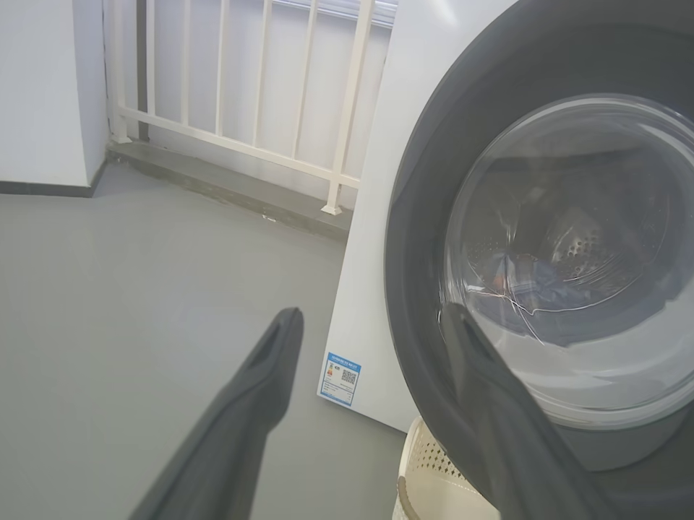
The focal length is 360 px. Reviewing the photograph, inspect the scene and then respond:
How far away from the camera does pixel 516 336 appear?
0.519m

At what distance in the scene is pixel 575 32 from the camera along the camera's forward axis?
0.320 meters

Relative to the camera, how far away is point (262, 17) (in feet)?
3.781

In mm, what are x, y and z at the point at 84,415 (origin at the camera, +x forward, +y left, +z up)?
(612, 431, -258)

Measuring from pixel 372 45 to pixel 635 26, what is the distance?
942 millimetres

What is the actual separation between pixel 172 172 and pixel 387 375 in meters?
1.309

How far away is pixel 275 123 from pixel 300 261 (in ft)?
1.732

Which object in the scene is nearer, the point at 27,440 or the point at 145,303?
the point at 27,440

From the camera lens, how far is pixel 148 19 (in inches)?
51.25

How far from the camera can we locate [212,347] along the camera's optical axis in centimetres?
80.4

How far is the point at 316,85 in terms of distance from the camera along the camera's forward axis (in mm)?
1192

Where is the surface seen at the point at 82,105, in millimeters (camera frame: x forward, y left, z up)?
(1248, 905, 533)

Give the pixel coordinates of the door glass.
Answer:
[534,282]

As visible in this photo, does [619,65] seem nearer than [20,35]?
Yes

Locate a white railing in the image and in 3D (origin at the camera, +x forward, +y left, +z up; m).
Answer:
[257, 108], at (1.295, 0.321, 0.551)

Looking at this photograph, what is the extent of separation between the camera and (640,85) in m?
0.327

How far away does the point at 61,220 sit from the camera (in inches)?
47.00

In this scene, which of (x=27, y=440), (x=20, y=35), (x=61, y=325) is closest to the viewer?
(x=27, y=440)

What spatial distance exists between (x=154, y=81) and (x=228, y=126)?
0.365m
